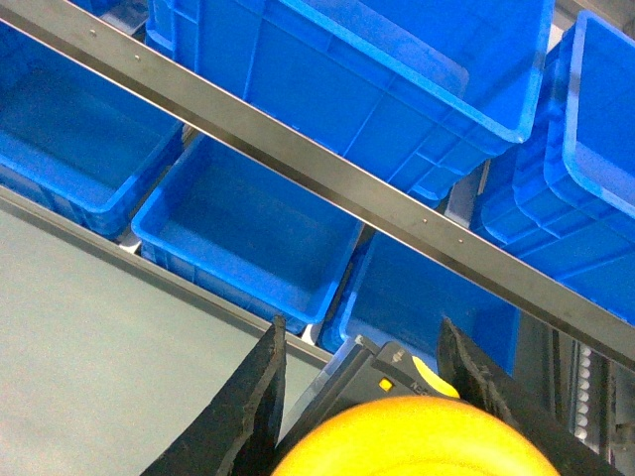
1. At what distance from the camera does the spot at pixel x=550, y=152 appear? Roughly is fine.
17 in.
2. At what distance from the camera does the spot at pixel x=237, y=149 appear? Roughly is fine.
21 in.
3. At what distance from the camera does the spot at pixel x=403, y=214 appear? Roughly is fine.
21 in.
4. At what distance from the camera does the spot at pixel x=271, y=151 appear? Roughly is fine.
20 in.
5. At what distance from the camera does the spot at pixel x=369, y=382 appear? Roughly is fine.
3 in.
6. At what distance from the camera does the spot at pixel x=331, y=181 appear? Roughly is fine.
21 in.
